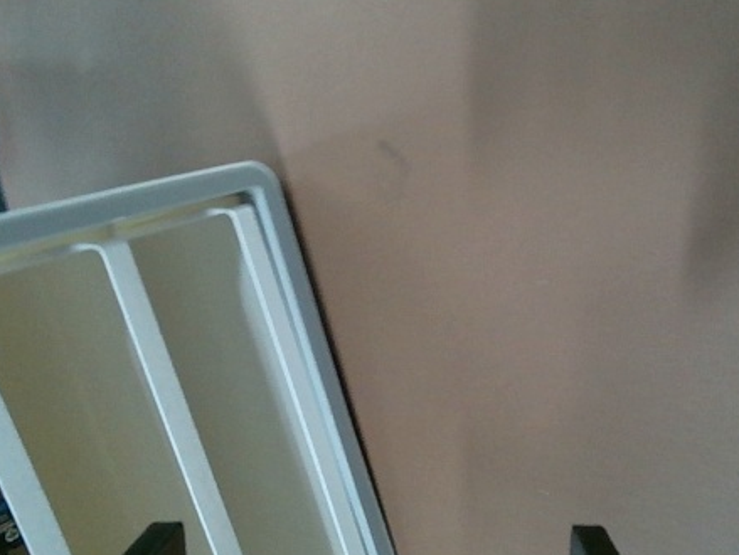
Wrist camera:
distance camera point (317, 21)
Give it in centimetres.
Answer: Close to 29.1 cm.
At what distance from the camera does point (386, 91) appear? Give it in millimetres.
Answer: Depth: 273 mm.
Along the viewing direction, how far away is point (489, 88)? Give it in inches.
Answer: Roughly 9.4 in from the viewpoint.
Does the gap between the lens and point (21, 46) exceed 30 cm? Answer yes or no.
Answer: Yes.
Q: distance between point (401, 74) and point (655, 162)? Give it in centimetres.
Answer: 11.0 cm or so.
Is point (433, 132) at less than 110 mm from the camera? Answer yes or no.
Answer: No.
